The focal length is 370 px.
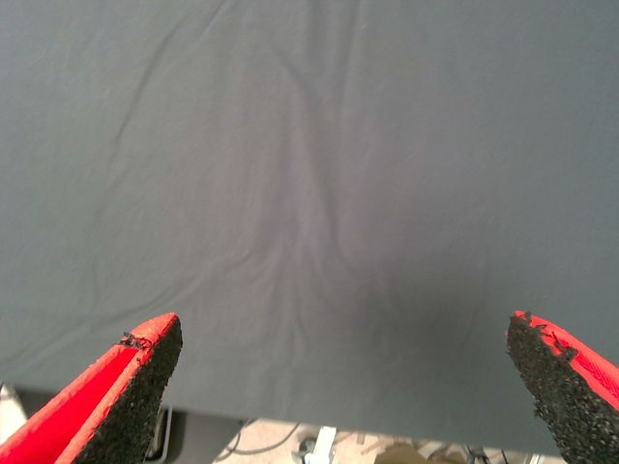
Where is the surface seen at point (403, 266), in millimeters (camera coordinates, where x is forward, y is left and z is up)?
(306, -73, -33)

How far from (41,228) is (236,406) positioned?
0.214m

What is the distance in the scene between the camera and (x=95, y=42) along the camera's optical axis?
285mm

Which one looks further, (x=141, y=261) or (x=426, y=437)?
(x=426, y=437)

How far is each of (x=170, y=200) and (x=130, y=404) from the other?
9.71 inches

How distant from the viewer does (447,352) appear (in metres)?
0.316

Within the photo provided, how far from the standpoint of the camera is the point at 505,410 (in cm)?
32.4

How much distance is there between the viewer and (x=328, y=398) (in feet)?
1.037

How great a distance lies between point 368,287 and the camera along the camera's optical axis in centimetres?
30.8

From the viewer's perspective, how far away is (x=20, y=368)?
0.300 metres

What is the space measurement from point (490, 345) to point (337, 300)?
13.9 centimetres

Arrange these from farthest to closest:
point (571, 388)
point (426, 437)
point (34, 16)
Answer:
point (426, 437)
point (34, 16)
point (571, 388)

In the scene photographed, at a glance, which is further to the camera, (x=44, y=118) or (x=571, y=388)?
(x=44, y=118)

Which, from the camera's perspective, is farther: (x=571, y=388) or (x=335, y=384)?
(x=335, y=384)

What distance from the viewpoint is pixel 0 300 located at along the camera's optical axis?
11.47 inches

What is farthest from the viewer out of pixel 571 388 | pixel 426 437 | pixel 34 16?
pixel 426 437

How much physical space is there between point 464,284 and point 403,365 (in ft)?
0.283

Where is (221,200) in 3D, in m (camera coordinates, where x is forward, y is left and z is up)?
(0.300, 0.076, 0.021)

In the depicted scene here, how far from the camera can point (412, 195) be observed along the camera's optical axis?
1.002 feet

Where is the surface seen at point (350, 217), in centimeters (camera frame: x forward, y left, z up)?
(30.2, -2.9, 0.8)

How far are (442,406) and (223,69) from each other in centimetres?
34.1

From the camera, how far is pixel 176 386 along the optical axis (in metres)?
0.310

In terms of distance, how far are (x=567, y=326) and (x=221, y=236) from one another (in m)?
0.303
